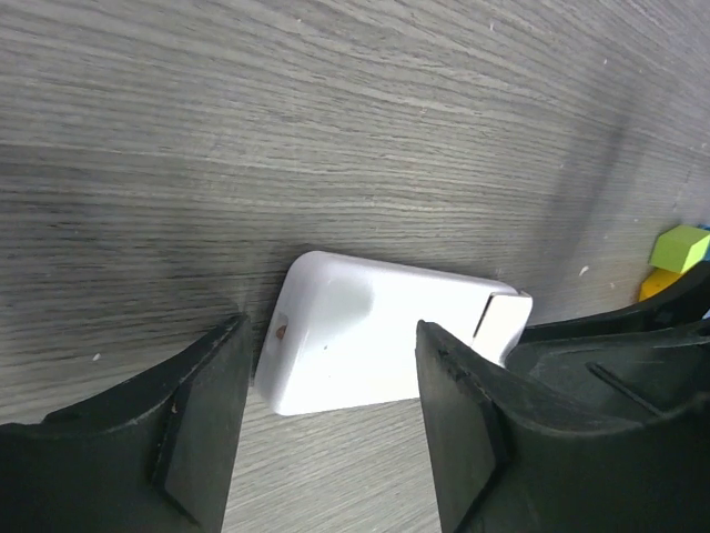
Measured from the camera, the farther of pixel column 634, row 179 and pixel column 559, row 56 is pixel column 634, row 179.
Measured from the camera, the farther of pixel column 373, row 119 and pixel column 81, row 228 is pixel column 373, row 119.
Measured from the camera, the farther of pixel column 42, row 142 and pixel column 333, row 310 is pixel column 333, row 310.
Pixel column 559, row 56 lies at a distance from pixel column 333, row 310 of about 155 millimetres.
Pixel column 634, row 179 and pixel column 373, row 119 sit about 238 millimetres from each other.
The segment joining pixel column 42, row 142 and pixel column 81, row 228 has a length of 20 millimetres.
